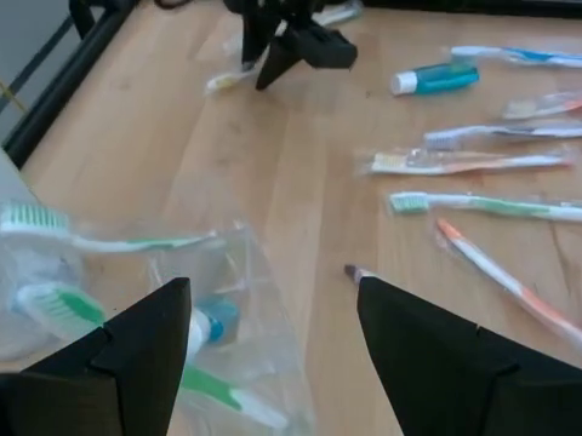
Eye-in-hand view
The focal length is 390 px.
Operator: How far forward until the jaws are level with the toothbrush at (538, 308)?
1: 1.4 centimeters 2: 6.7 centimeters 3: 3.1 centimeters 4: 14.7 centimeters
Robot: 4
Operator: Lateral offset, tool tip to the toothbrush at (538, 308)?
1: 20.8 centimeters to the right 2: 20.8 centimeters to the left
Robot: 1
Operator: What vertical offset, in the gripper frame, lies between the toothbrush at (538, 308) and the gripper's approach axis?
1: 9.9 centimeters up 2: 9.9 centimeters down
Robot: 2
